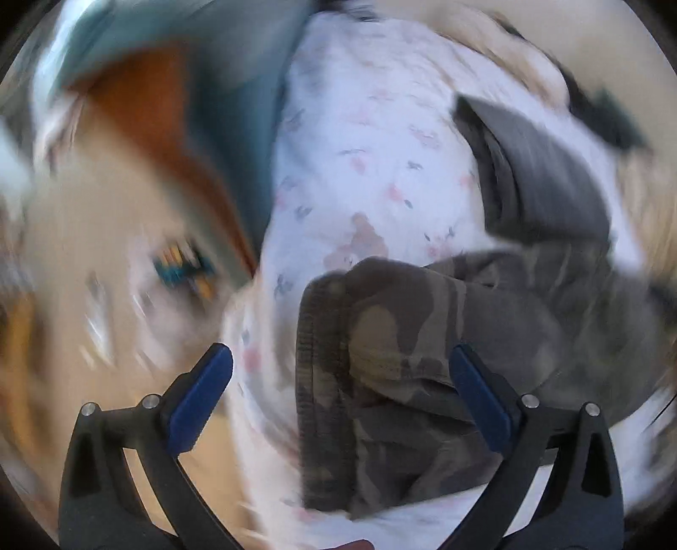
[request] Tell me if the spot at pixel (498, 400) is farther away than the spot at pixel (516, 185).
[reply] no
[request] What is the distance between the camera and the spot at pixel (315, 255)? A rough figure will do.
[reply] roughly 20 centimeters
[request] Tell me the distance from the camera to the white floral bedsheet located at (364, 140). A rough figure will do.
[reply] roughly 26 centimeters
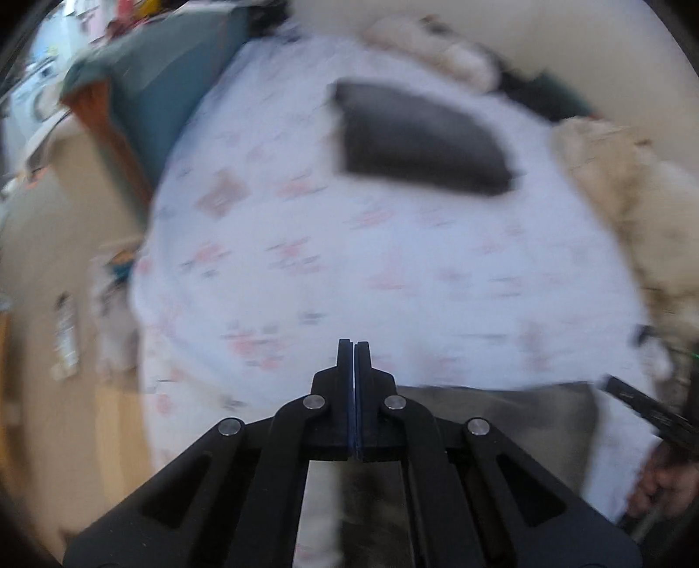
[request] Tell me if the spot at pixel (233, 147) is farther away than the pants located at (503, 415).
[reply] yes
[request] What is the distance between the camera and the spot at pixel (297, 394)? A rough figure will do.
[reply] roughly 21 centimeters
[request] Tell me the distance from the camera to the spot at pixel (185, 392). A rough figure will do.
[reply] roughly 18 centimeters
